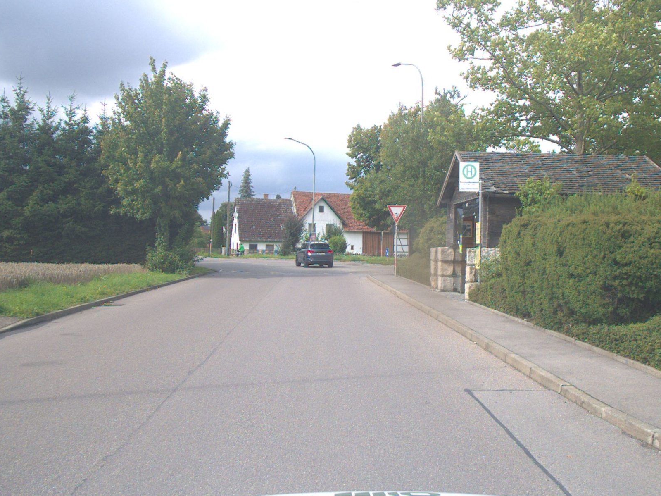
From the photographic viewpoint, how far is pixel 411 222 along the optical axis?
1202 inches

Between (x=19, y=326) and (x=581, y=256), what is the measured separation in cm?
992

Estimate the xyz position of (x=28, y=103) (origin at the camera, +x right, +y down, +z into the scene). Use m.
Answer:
(-15.54, -7.08, 34.84)

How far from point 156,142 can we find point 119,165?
212 cm

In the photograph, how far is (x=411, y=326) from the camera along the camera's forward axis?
12502 millimetres

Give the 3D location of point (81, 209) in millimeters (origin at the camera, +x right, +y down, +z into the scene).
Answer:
(-12505, -1861, 33984)

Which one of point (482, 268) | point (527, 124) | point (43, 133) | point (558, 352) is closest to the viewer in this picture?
point (558, 352)

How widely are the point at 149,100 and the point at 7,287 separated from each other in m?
17.2

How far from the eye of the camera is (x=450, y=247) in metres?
20.3

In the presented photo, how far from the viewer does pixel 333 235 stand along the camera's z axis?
7323cm

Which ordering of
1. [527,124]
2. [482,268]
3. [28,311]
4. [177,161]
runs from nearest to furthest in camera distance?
[28,311] → [482,268] → [527,124] → [177,161]

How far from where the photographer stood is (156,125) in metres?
30.4

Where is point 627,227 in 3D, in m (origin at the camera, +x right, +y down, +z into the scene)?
(3.76, -0.25, 8.32)

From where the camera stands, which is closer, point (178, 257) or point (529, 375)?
point (529, 375)

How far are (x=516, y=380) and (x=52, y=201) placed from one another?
32.4 metres

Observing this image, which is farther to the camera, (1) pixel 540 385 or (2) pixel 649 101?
(2) pixel 649 101

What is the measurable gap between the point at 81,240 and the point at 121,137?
5657 mm

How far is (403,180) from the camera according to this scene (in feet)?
99.3

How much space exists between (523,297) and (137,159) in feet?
76.6

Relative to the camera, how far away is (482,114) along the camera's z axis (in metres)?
24.3

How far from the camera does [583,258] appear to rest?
9012mm

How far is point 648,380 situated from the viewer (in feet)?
22.7

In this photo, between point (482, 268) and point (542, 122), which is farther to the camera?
point (542, 122)
